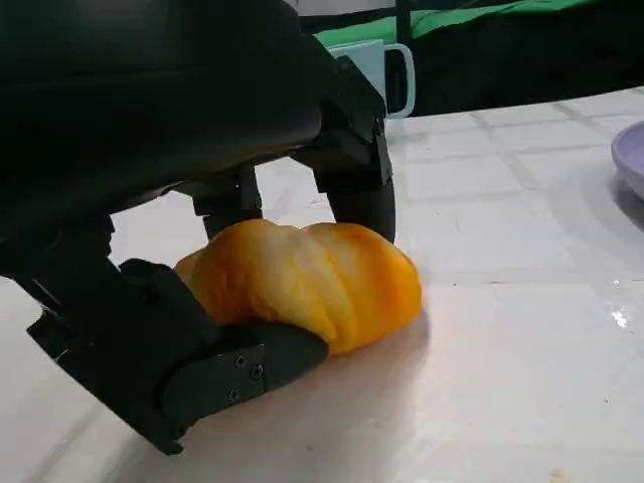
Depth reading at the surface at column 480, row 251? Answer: Approx. 21.4 cm
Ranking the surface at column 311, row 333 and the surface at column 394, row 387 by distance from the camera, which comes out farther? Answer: The surface at column 394, row 387
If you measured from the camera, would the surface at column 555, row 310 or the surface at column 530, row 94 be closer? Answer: The surface at column 555, row 310
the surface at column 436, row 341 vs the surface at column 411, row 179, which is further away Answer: The surface at column 411, row 179
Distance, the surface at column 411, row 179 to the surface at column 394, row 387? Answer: Approx. 21.0 cm
